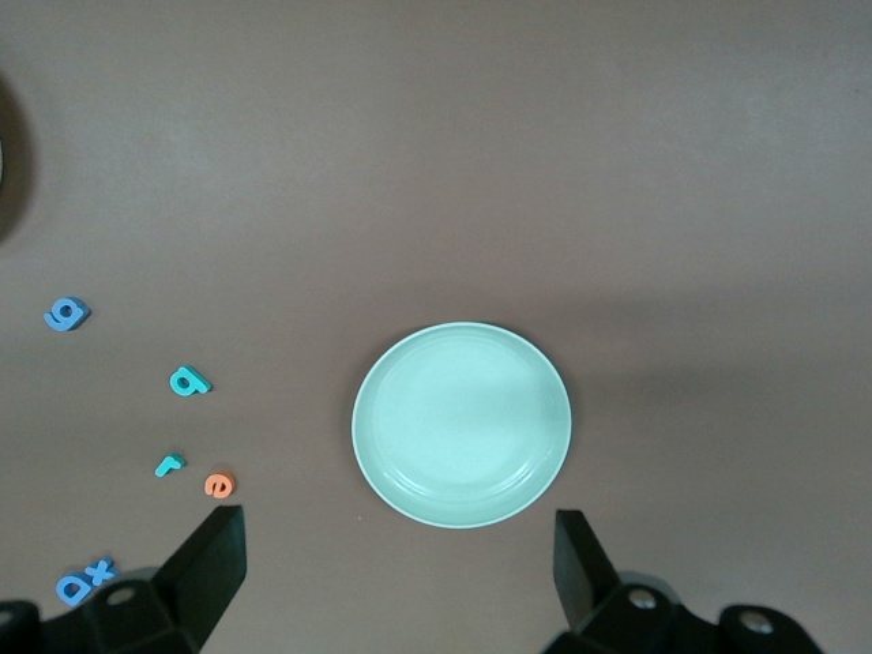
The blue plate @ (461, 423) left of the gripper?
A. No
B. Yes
A. No
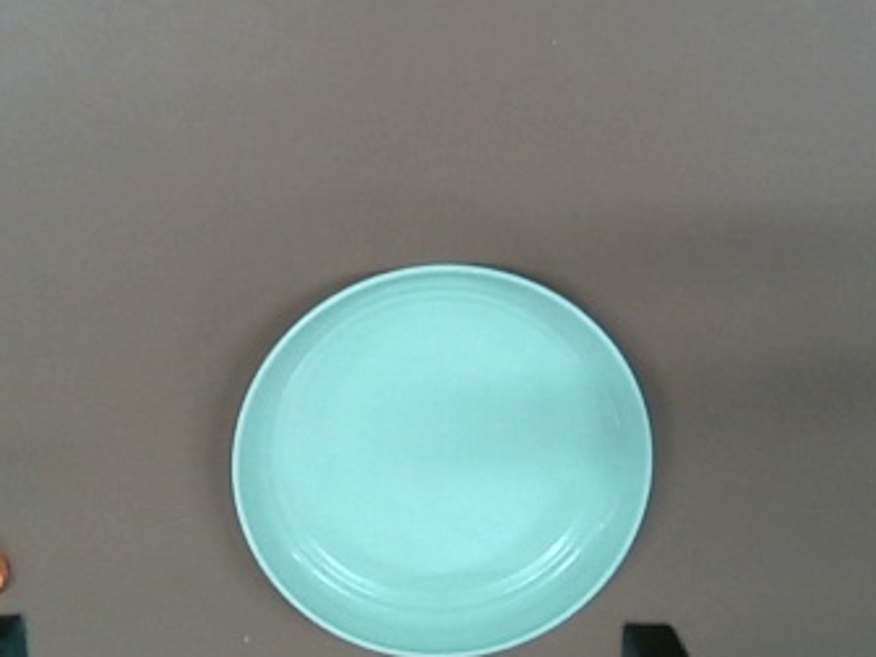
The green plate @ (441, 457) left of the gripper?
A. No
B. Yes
A. No
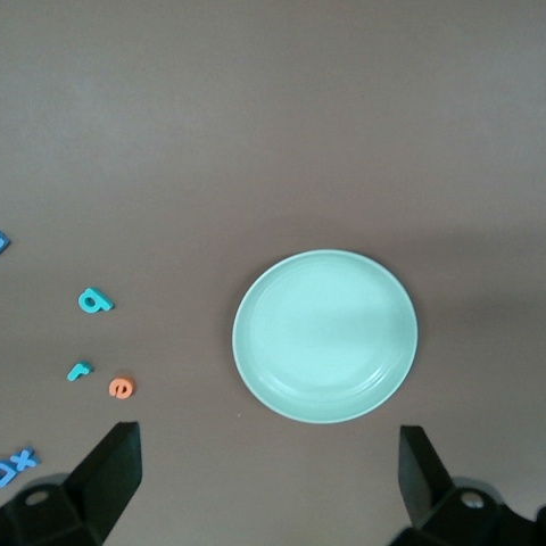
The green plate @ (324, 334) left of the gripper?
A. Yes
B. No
B. No
